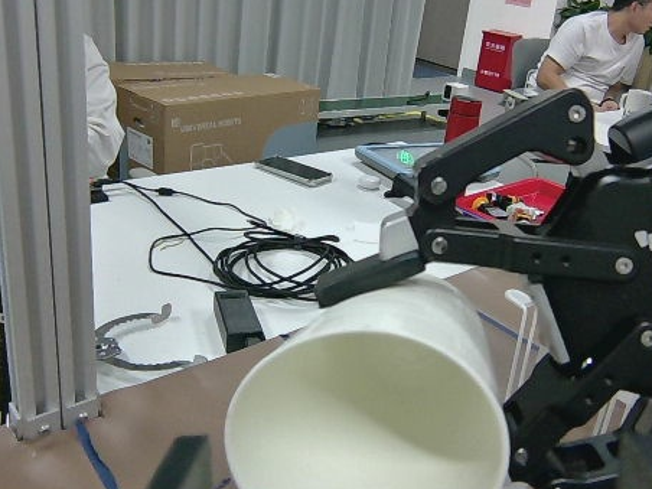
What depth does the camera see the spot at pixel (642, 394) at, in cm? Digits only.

22.1

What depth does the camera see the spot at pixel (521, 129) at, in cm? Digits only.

20.5

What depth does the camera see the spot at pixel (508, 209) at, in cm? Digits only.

126.3

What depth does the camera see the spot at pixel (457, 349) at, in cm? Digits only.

18.4

